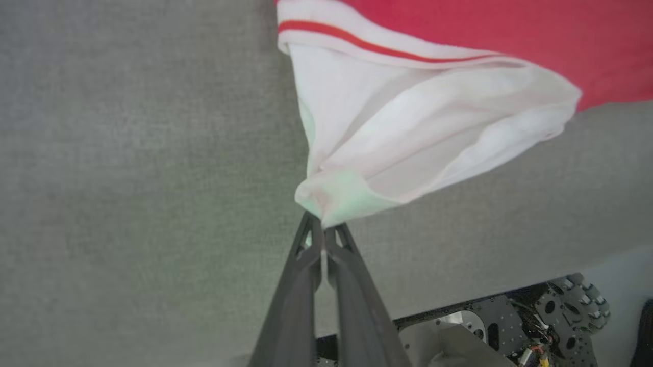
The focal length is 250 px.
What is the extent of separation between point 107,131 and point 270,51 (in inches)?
3.98

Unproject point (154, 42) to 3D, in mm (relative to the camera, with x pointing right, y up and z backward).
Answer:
(-94, 74, -136)

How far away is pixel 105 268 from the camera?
0.142 metres

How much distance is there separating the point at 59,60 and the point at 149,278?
13.4 centimetres

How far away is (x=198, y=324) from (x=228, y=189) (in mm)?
87

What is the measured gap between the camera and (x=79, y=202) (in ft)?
0.446

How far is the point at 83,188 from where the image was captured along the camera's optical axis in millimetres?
136

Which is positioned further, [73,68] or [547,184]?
[547,184]

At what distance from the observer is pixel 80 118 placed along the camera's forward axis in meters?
0.133

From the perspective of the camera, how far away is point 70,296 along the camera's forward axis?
140mm

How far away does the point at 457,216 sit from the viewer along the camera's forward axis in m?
0.170

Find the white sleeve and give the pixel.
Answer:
[408, 128]

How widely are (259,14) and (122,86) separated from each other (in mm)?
86

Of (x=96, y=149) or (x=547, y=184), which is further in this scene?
(x=547, y=184)

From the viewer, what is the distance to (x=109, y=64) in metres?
0.133

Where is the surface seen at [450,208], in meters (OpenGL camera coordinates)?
(0.086, -0.023, -0.168)

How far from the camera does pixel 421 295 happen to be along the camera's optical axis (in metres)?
0.172
